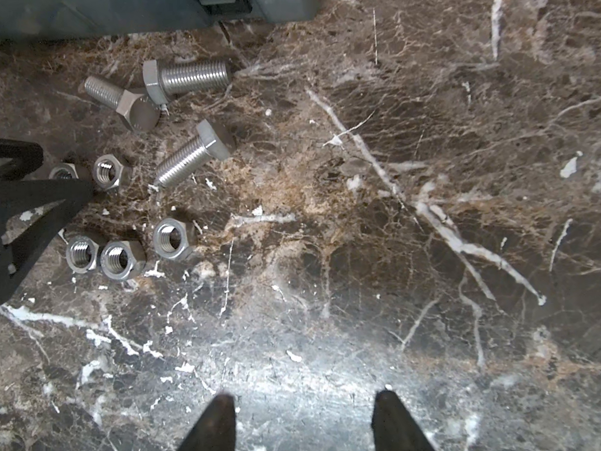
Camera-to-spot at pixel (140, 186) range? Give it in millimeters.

~225 millimeters

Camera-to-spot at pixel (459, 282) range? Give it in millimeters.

~183 millimeters

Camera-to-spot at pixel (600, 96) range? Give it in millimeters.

~171 millimeters

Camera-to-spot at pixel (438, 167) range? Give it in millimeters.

~186 millimeters

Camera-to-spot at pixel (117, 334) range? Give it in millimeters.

~226 millimeters

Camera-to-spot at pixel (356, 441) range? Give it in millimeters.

~193 millimeters

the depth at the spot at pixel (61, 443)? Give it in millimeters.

~234 millimeters

